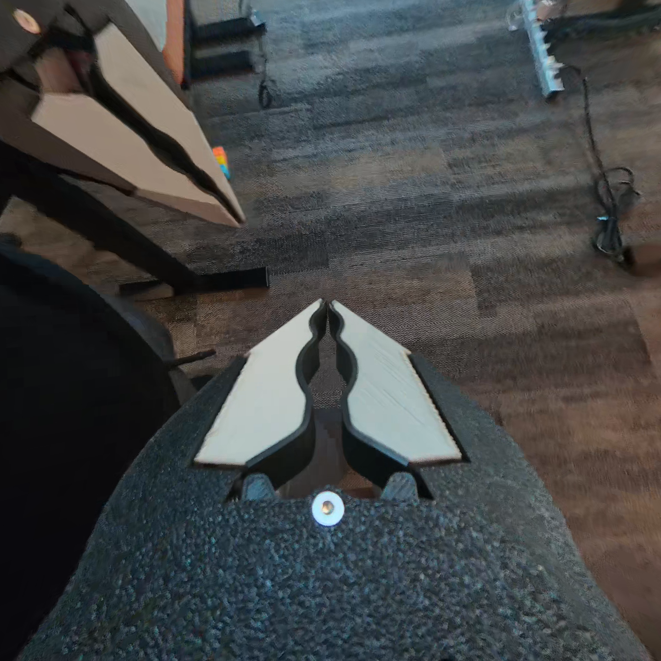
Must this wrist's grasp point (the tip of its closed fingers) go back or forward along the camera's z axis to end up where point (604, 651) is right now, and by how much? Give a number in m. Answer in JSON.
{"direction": "back", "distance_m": 0.114}

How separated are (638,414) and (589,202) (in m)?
0.75

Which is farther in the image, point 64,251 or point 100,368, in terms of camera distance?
point 64,251

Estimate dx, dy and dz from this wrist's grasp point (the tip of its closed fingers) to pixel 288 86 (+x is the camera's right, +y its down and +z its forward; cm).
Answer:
(-18.2, -104.5, 104.9)

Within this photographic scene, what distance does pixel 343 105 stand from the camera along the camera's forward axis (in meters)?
1.17

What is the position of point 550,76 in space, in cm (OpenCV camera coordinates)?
(86.2, -99.4, 108.5)

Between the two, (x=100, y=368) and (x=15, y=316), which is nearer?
(x=15, y=316)

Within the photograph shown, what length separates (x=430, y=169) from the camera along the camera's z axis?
108.4 centimetres

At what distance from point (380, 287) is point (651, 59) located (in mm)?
1465

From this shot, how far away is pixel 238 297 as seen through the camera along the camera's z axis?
3.352ft

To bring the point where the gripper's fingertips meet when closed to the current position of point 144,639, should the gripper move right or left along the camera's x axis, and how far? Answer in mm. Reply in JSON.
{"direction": "left", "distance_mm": 25}

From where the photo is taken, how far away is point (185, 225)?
1.09 metres

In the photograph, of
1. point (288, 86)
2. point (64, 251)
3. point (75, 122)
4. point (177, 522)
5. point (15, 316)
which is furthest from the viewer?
point (288, 86)

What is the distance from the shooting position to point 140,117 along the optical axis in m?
0.14

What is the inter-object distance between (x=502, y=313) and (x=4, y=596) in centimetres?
112.7

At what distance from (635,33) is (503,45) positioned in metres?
0.53

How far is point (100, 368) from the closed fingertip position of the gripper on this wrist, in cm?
20.7

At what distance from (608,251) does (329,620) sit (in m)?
1.34

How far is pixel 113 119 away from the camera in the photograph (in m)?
0.13

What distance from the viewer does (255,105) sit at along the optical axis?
3.908ft

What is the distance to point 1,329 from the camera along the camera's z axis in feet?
0.58

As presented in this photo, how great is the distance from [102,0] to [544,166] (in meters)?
1.39

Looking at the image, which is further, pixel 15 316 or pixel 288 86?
pixel 288 86

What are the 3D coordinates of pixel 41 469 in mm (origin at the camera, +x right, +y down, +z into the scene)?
(-171, 82, 164)

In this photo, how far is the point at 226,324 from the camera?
100.3 cm

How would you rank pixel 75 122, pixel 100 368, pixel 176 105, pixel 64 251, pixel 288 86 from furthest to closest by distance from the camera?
1. pixel 288 86
2. pixel 64 251
3. pixel 100 368
4. pixel 176 105
5. pixel 75 122

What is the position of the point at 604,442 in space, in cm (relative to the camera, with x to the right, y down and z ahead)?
(84.2, 34.4, 85.4)
